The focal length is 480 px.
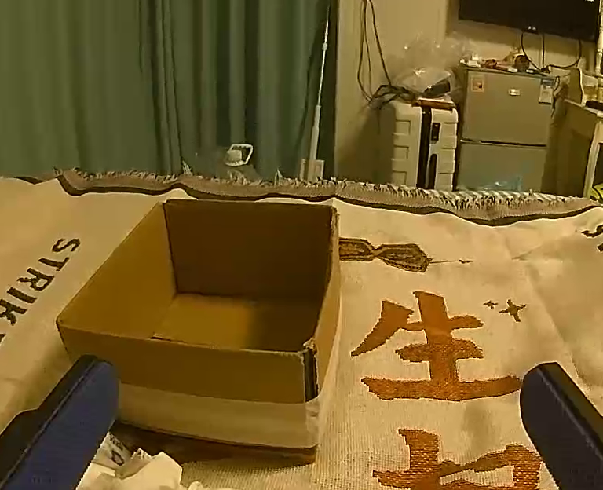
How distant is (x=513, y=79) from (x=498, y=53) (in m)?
0.357

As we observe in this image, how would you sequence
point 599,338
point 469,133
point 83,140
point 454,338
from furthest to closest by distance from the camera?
point 469,133
point 83,140
point 454,338
point 599,338

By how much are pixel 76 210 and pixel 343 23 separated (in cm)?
178.5

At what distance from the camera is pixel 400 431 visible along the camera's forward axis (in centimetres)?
35.9

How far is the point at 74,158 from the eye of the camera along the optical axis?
5.299 ft

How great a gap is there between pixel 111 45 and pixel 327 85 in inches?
40.03

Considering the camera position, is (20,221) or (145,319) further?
(20,221)

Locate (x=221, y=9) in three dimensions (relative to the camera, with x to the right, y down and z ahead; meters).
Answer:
(-0.397, -1.139, 2.133)

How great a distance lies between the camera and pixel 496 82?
175.4 cm

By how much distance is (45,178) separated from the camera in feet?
2.483

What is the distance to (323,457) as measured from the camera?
1.098ft

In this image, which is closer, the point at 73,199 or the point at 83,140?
the point at 73,199

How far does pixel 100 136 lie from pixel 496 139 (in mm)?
1608

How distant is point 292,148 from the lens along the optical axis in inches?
93.82

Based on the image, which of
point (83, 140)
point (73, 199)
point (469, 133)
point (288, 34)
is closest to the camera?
point (73, 199)

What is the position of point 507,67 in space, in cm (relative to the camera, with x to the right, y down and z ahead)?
(86.8, -74.5, 181.4)

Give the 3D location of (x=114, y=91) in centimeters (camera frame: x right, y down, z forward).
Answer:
(-80.2, -64.2, 187.9)

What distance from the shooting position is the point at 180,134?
238.0cm

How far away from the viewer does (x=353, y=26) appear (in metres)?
2.083

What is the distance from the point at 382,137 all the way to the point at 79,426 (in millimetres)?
2082

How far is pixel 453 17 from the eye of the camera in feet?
6.512

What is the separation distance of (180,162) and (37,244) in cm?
189.5
